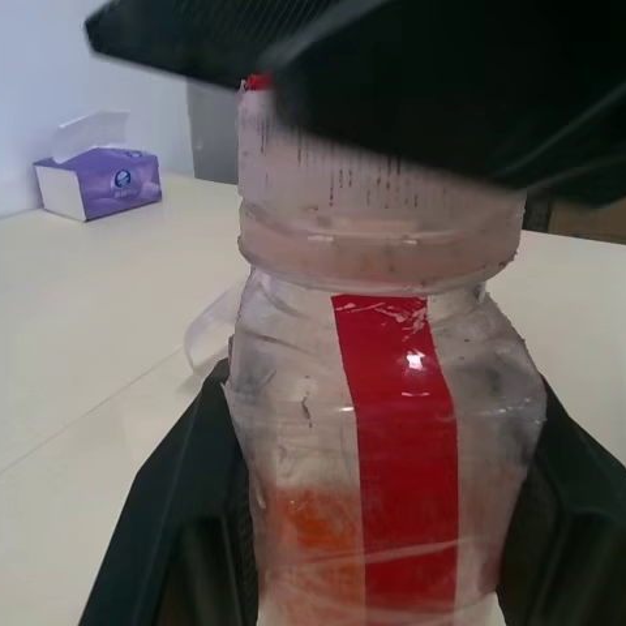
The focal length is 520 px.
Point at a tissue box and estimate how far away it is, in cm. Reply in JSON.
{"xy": [104, 181], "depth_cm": 60.9}
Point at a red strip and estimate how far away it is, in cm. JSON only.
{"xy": [406, 424], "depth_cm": 5.7}
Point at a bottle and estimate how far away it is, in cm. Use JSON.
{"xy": [403, 338], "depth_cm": 5.9}
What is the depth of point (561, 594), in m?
0.06
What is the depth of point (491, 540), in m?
0.06
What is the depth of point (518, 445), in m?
0.06
